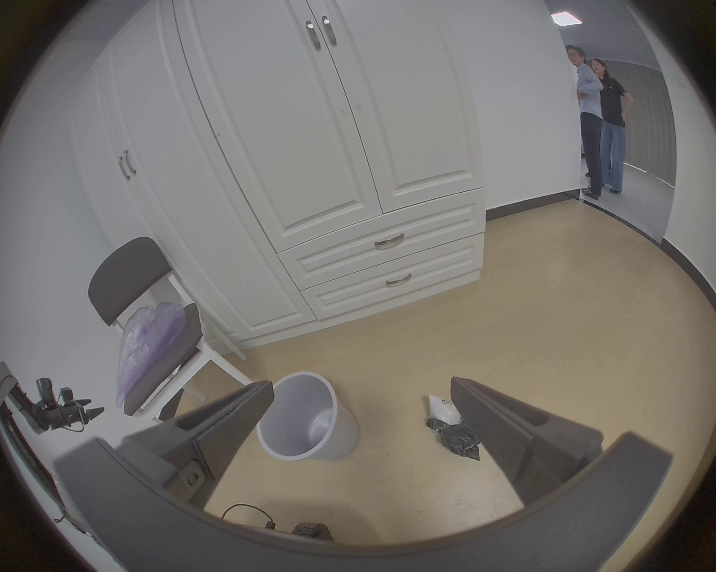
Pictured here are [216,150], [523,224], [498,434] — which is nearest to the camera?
[498,434]

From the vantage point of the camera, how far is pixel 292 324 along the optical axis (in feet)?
2.921

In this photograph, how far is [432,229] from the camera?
66.9 cm

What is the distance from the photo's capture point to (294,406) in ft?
1.714

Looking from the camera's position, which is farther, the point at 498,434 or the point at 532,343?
the point at 532,343

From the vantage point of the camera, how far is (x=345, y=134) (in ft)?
1.528

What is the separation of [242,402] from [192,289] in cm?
95.3

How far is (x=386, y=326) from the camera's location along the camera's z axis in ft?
2.731

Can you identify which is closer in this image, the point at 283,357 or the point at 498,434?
the point at 498,434

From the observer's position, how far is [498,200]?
1.153 metres

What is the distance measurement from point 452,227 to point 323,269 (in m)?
0.511

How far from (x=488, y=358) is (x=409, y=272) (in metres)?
0.441

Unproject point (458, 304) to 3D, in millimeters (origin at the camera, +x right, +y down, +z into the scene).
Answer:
(444, 77, 792)

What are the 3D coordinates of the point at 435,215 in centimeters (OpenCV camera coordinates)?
(27.4, -25.5, 63.8)

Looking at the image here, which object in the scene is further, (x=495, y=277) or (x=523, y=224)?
(x=523, y=224)

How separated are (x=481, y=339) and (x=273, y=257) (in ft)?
2.717

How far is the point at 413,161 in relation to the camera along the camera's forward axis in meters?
0.526

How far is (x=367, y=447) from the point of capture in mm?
483

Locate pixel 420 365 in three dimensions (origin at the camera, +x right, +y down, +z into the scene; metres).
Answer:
(0.225, 0.280, 0.646)

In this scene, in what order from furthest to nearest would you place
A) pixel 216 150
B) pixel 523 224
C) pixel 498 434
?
pixel 523 224 → pixel 216 150 → pixel 498 434

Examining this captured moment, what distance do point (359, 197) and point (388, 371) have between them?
60.8 centimetres

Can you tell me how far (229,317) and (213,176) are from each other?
0.634m

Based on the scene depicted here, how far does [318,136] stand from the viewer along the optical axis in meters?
0.463
